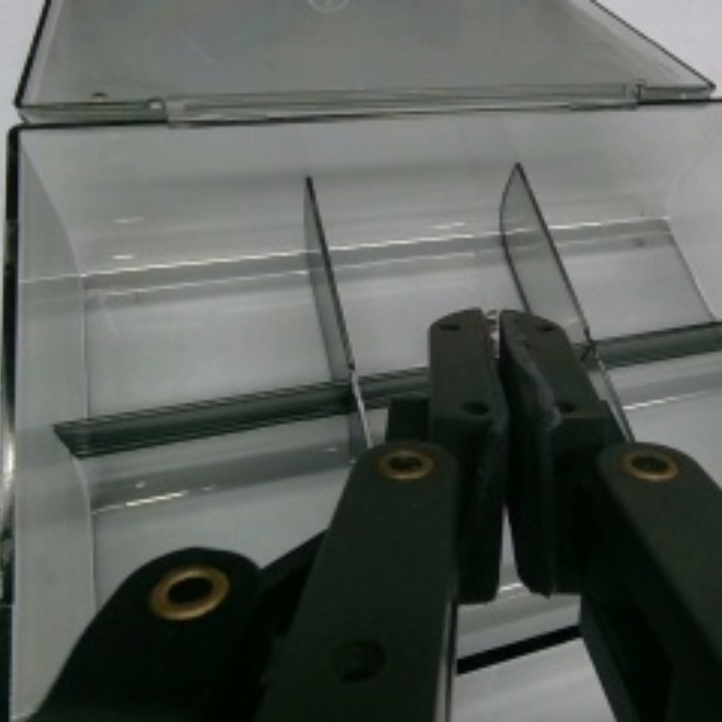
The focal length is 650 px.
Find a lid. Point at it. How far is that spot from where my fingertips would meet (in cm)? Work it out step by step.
Where the fingertips would meet: at (507, 398), depth ≈ 11.2 cm
Lid: at (194, 61), depth ≈ 20.1 cm
Ahead = object depth - fingertip depth = 20.1 - 11.2 = 8.9 cm
Right of the fingertips ≈ -8.9 cm
Down from the fingertips ≈ -9.9 cm
Total distance = √(ahead² + right² + down²) = √(8.9² + (-8.9)² + (-9.9)²) = 16.0 cm
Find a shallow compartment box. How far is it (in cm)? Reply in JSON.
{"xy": [248, 254], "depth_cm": 17.8}
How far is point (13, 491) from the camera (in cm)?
10.0
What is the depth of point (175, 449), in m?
0.15
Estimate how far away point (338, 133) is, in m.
0.16
